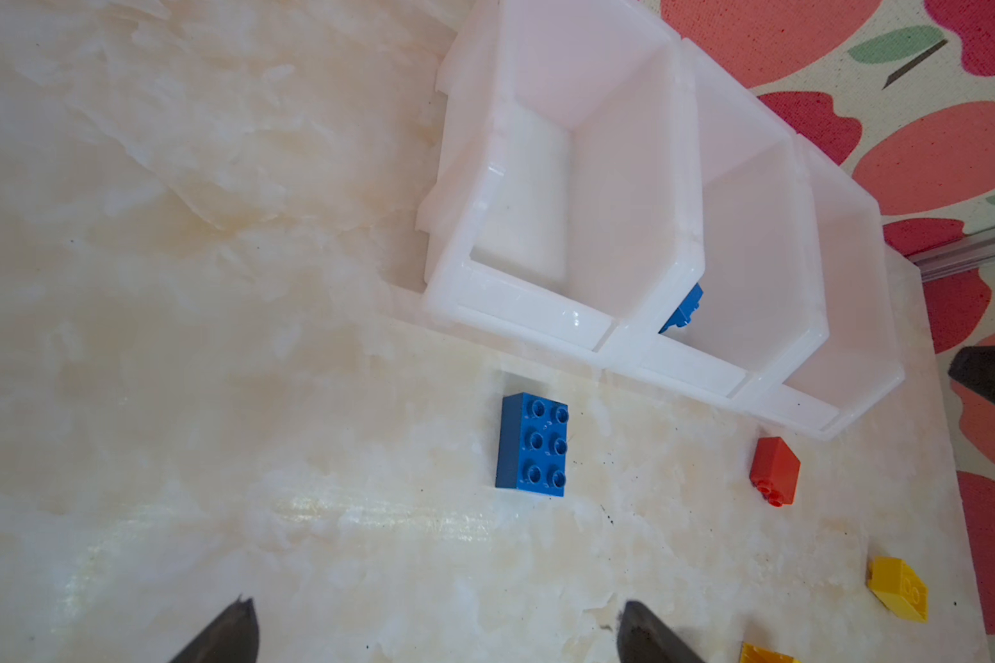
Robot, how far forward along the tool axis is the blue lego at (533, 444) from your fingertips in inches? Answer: 5.0
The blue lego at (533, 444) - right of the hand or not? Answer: yes
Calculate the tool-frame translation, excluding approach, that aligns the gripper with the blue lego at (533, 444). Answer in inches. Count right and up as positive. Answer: 2.1, -1.8
